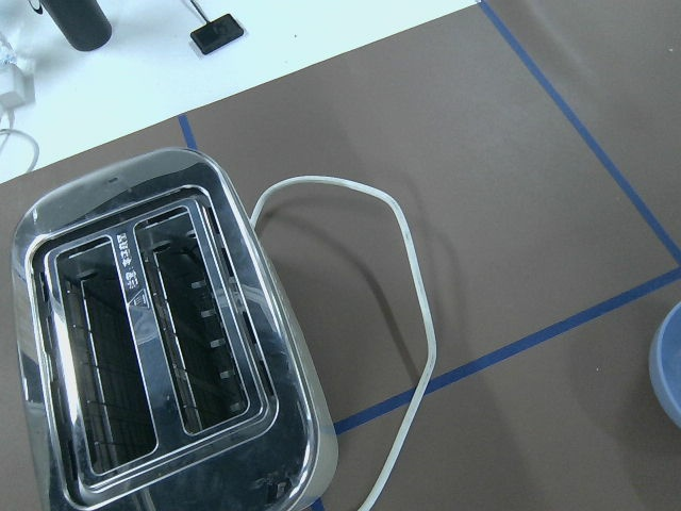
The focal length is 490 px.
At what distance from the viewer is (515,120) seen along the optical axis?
55.1cm

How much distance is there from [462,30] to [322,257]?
0.345 metres

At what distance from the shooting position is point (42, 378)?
28.2 cm

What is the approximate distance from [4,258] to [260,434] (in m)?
0.419

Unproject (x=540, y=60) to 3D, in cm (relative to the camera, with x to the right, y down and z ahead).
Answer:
(23.6, -23.3, 58.3)

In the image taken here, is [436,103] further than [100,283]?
Yes

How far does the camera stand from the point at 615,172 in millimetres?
516

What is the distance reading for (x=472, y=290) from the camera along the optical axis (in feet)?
1.555

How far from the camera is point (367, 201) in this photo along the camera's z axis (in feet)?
1.711

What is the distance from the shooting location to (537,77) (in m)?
0.573

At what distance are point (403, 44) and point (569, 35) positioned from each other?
7.85 inches

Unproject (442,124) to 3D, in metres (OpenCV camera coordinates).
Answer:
(0.114, -0.150, 0.556)

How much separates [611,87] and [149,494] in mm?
599

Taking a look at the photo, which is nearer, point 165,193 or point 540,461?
point 165,193

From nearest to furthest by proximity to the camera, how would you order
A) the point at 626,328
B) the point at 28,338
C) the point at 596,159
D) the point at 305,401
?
the point at 305,401 < the point at 28,338 < the point at 626,328 < the point at 596,159

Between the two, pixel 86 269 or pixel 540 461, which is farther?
pixel 540 461

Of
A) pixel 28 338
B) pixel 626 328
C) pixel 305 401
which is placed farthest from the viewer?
pixel 626 328

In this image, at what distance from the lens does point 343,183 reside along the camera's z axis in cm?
53.2

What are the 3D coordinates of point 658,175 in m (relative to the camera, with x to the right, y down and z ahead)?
(0.330, -0.086, 0.512)

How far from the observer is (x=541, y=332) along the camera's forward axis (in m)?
0.454

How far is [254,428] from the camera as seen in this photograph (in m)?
0.264

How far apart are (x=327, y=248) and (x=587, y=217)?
10.43 inches

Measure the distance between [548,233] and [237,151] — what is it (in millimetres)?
344
